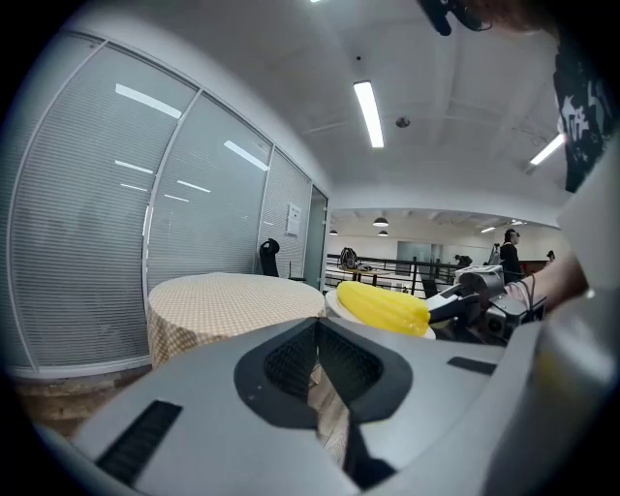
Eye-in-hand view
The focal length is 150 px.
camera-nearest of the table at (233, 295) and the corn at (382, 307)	The corn
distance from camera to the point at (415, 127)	1.81m
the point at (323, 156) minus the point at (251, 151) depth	1.54m
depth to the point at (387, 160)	2.92m
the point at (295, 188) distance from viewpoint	2.24m
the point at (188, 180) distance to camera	0.90m
